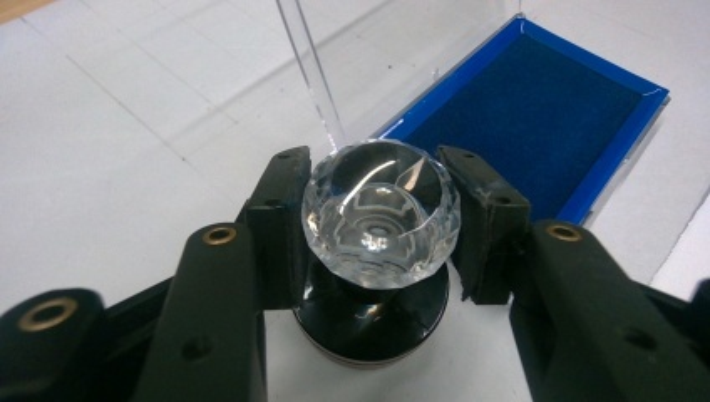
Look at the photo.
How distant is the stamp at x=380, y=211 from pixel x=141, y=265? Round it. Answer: 10 centimeters
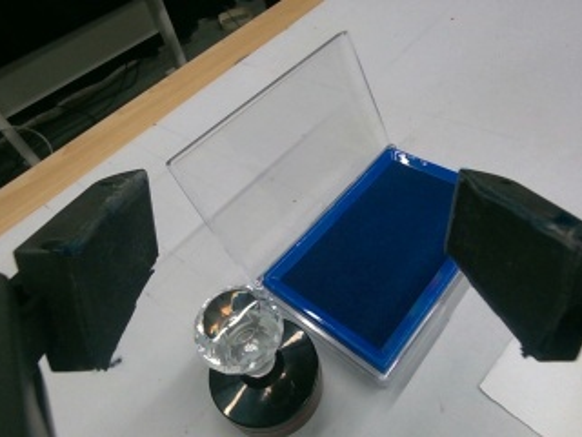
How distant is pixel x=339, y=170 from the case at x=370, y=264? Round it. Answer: 9 centimeters
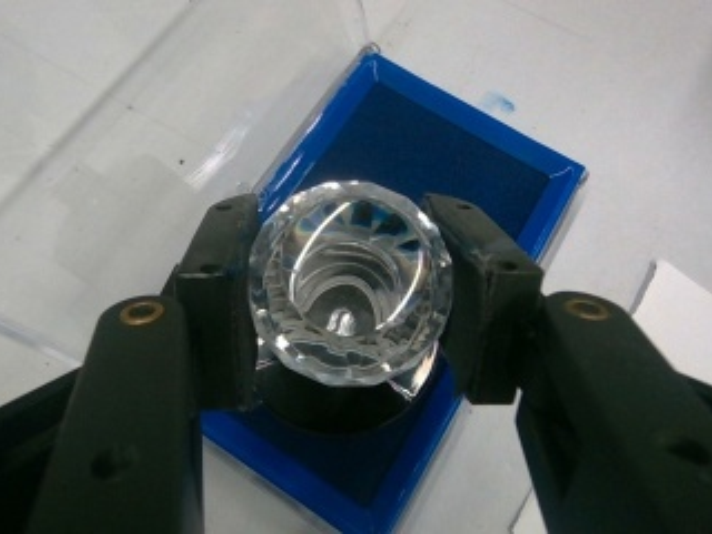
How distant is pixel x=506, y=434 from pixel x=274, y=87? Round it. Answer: 14 centimeters
